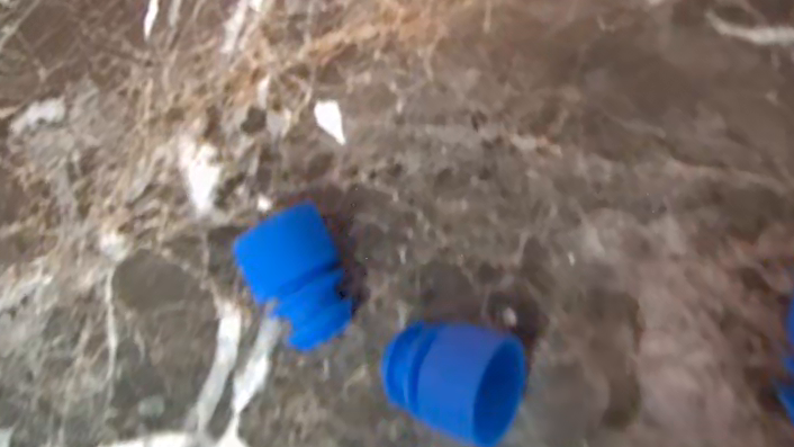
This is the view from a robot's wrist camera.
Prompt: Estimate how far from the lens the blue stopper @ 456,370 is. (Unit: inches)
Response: Depth: 4.4 in.

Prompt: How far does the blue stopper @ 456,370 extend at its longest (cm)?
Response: 2.2 cm, roughly.

